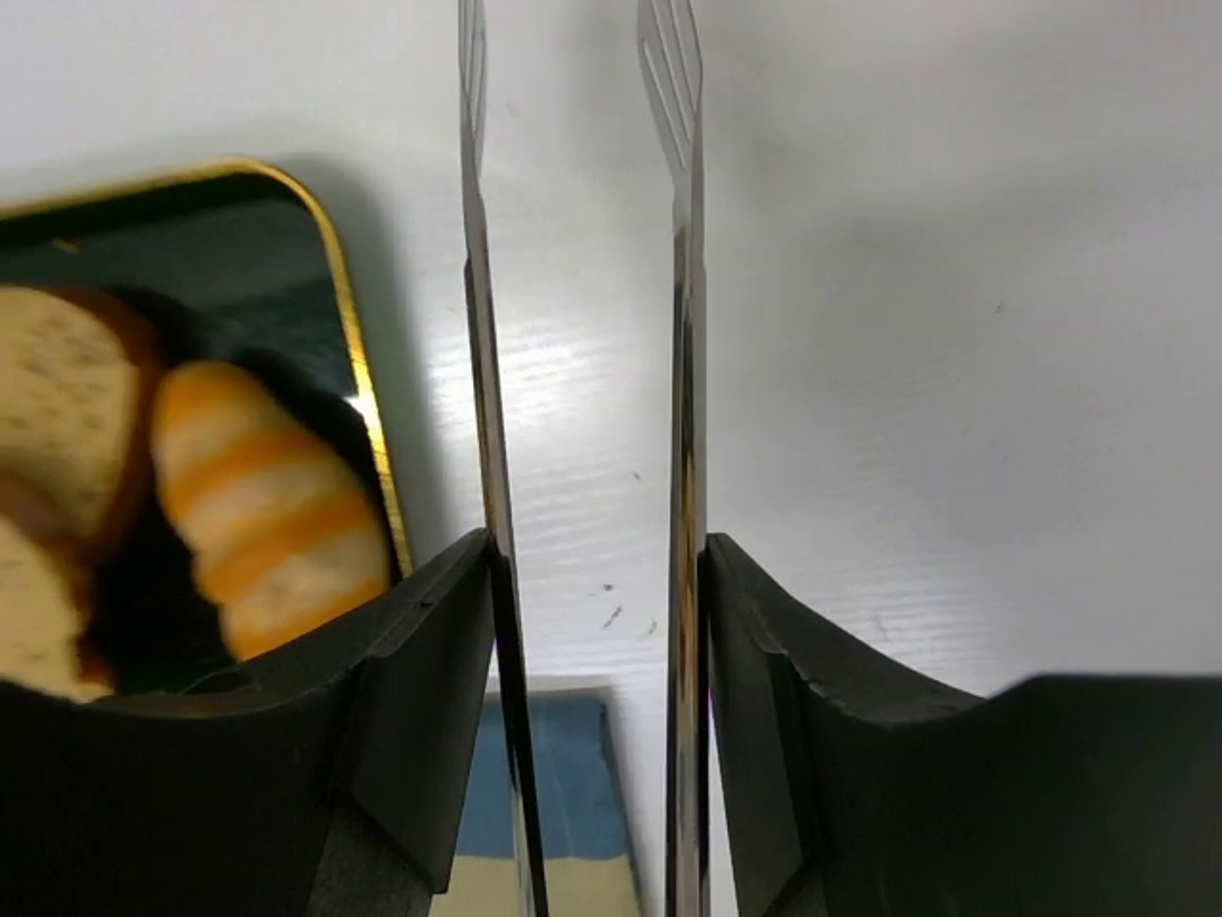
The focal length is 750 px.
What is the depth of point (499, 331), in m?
0.251
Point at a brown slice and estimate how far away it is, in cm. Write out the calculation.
Position in the image: (79, 354)
Opposite edges: (81, 291), (81, 537)
Span in the image = 537 - 291 = 246 px
True span ≈ 8.2 cm
Depth = focal length * true span / span in the image = 750 * 8.2 / 246 = 25.0 cm
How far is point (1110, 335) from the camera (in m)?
0.231
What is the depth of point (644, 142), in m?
0.233
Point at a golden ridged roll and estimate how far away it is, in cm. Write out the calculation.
Position in the image: (277, 520)
Opposite edges: (179, 531), (334, 453)
Span in the image = sqrt((334 - 179)^2 + (531 - 453)^2) = 174 px
True span ≈ 5.5 cm
Depth = focal length * true span / span in the image = 750 * 5.5 / 174 = 23.7 cm
